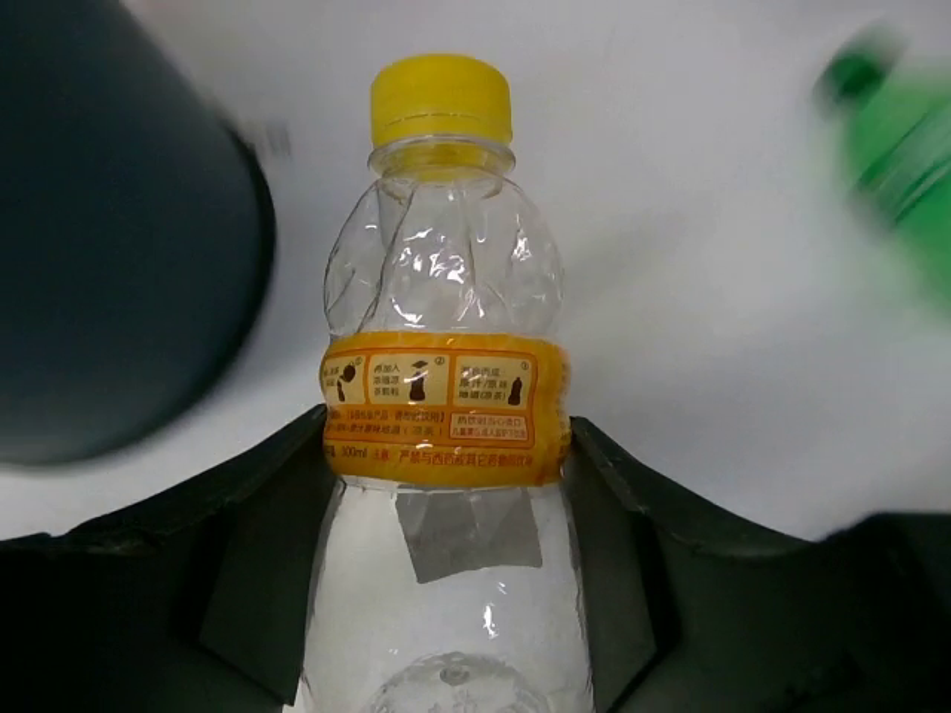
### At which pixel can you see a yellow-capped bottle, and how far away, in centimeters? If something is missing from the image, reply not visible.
(x=448, y=431), 11.4 cm

